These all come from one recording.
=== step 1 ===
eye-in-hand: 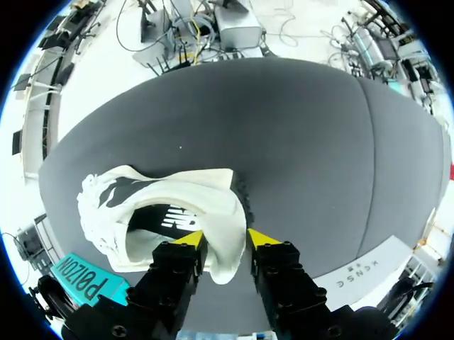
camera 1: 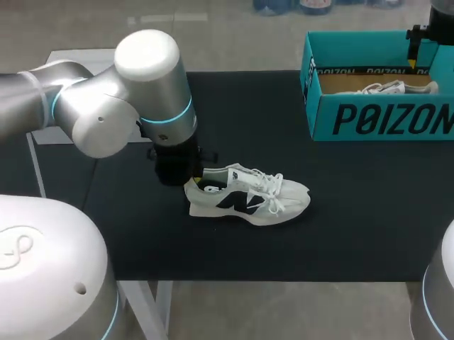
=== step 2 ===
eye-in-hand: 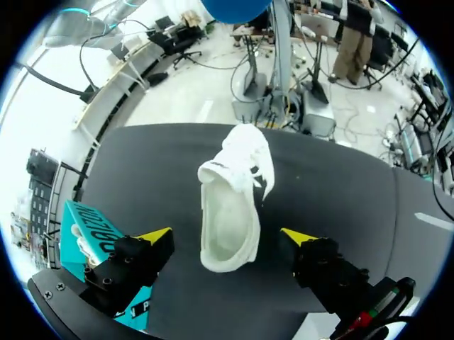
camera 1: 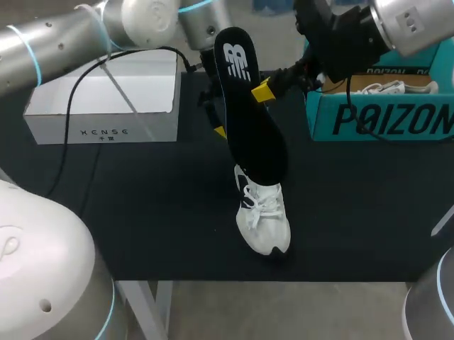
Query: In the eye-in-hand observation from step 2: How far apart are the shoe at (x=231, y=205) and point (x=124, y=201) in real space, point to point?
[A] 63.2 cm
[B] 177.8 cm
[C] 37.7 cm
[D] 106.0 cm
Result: C
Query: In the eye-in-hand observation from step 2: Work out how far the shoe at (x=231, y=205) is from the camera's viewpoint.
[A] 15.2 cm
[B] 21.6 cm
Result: B
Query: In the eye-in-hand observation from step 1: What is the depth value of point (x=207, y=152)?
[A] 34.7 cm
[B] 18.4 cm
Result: B
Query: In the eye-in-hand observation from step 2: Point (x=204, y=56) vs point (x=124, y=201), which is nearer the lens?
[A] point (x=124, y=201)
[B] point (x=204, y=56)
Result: A
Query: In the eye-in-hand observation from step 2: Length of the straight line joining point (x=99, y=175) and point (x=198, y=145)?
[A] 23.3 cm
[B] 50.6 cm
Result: B
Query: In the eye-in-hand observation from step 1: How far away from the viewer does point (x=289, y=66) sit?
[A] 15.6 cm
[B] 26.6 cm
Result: A
